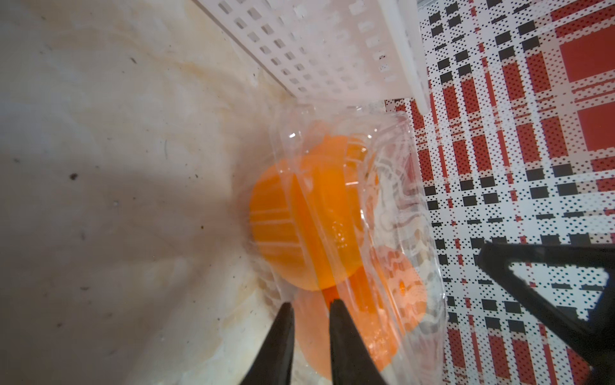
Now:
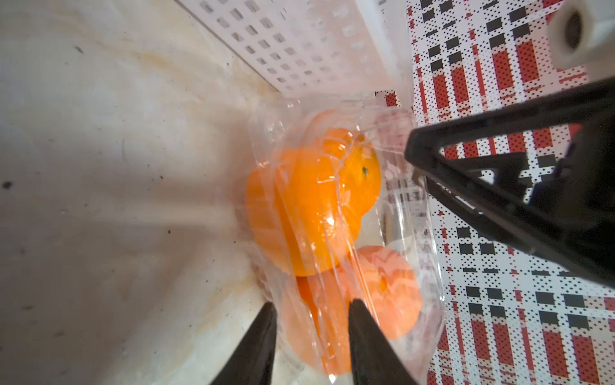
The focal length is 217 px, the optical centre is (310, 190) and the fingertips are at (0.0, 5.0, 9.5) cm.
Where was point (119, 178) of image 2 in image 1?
[162, 175]
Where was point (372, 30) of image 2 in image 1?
[396, 40]
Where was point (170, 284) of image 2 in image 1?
[202, 276]
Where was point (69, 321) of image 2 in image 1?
[118, 304]
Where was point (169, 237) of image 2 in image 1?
[202, 232]
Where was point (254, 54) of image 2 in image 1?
[279, 65]
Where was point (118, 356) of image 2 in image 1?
[156, 342]
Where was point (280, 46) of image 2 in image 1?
[304, 57]
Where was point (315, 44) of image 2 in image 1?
[338, 55]
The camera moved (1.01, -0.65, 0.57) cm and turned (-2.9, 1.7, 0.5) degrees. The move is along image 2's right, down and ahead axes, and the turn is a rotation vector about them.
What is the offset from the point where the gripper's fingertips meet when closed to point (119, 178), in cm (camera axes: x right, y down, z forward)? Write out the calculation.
In image 1: (162, 175)
Lens distortion: small
With the camera's turn undone = (162, 175) rotated by (2.9, -1.7, -0.5) degrees = (151, 165)
Shift in x = 151 − 119 = 32 px
Pixels from centre = 151 − 310 = -159 px
Depth = (focal length × move right − pixels from centre × move ahead) ÷ shift = (217 × 1.01 − (-159) × 0.57) ÷ 32 = (219.17 − (-90.63)) ÷ 32 = 309.8 ÷ 32 = 9.7 cm
Right of the camera = (x − centre x) × depth ÷ focal length = (119 − 310) × 9.7 ÷ 217 = -8.5 cm
Down from the camera = (y − centre y) × depth ÷ focal length = (178 − 190) × 9.7 ÷ 217 = -0.5 cm
From the fingertips = (right, down, depth) − fingertips = (-8.5, -0.5, 9.7) − (0.0, 5.0, 9.5) = (-8.5, -5.5, 0.2) cm
If I closed now, would that point be between the fingertips? no
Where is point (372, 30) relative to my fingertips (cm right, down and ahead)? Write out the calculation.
In image 1: (396, 40)
Lens distortion: small
With the camera's turn undone = (396, 40) rotated by (2.9, -1.7, -0.5) degrees = (390, 24)
Shift in x = 390 − 372 = 18 px
Pixels from centre = 390 − 310 = 80 px
Depth = (focal length × move right − pixels from centre × move ahead) ÷ shift = (217 × 1.01 − 80 × 0.57) ÷ 18 = (219.17 − 45.6) ÷ 18 = 173.57 ÷ 18 = 9.6 cm
Right of the camera ≈ 2.7 cm
Down from the camera ≈ -6.6 cm
From the fingertips = (right, down, depth) − fingertips = (2.7, -6.6, 9.6) − (0.0, 5.0, 9.5) = (2.7, -11.6, 0.1) cm
If I closed now, would that point be between the fingertips? no
